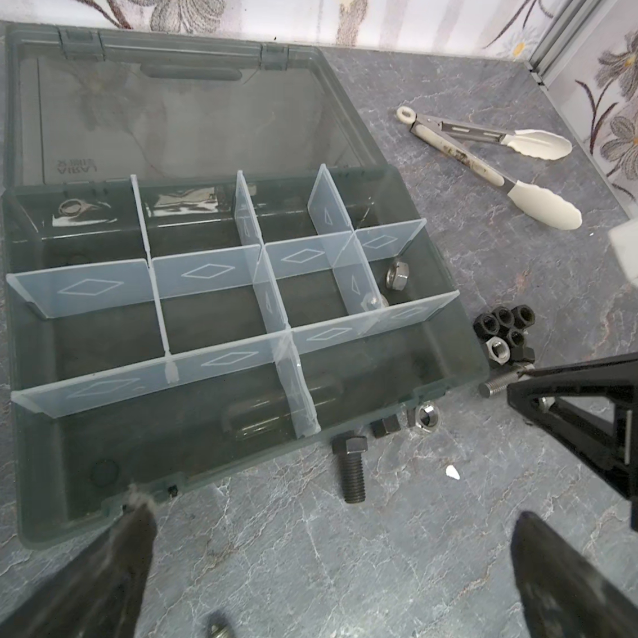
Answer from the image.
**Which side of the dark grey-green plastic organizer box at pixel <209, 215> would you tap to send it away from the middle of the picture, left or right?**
Right.

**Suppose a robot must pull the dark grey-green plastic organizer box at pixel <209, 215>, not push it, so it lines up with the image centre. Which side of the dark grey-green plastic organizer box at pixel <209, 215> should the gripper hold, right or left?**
Right.

